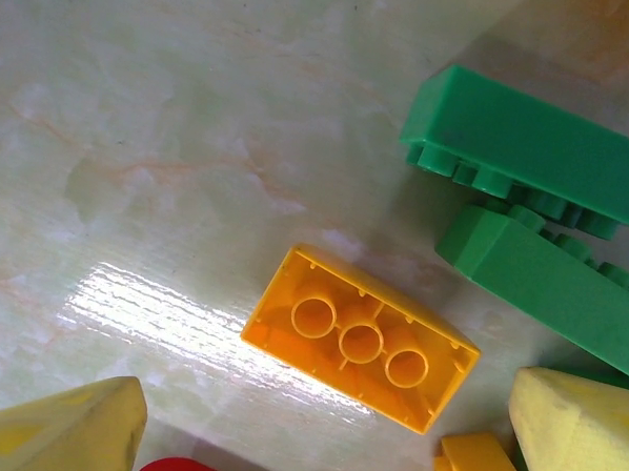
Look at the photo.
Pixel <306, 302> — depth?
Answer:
roughly 121 millimetres
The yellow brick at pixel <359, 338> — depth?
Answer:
roughly 121 millimetres
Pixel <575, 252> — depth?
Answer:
roughly 107 millimetres
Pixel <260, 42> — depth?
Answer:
roughly 122 millimetres
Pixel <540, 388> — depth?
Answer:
roughly 81 millimetres
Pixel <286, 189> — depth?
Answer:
roughly 131 millimetres
